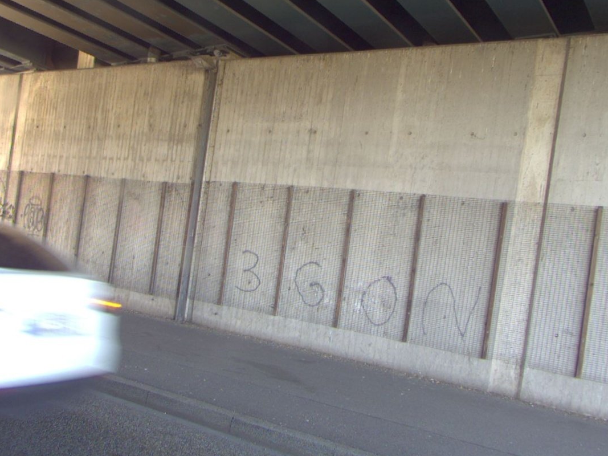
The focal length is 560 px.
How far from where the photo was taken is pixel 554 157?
24.5 feet

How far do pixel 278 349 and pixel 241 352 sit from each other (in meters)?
0.80

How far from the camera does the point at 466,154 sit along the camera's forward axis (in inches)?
311

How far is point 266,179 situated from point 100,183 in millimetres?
3837

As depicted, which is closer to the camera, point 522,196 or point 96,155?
point 522,196

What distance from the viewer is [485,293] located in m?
7.59

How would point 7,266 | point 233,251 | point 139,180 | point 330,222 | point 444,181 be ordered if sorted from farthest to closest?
point 139,180, point 233,251, point 330,222, point 444,181, point 7,266

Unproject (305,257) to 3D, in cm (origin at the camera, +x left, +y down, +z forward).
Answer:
(-1, 46, 884)

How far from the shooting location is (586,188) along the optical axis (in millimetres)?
7231

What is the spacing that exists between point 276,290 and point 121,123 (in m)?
4.70

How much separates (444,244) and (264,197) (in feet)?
9.75

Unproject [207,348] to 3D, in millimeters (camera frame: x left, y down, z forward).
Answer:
(1366, 1636, 7782)

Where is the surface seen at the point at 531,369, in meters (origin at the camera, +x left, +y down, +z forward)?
(-2.85, 1.72, 7.23)

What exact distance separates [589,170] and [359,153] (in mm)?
2996

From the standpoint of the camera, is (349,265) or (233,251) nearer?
(349,265)

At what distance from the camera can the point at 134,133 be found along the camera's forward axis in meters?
10.6

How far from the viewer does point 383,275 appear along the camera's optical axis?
8.22 m

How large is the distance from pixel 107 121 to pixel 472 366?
802 centimetres

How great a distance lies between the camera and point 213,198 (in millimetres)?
9683

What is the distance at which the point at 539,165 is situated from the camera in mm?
7538

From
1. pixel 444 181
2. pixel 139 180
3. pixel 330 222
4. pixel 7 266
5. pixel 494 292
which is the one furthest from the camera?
pixel 139 180

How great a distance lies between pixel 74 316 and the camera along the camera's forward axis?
12.0ft

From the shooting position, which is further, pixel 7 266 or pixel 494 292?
pixel 494 292
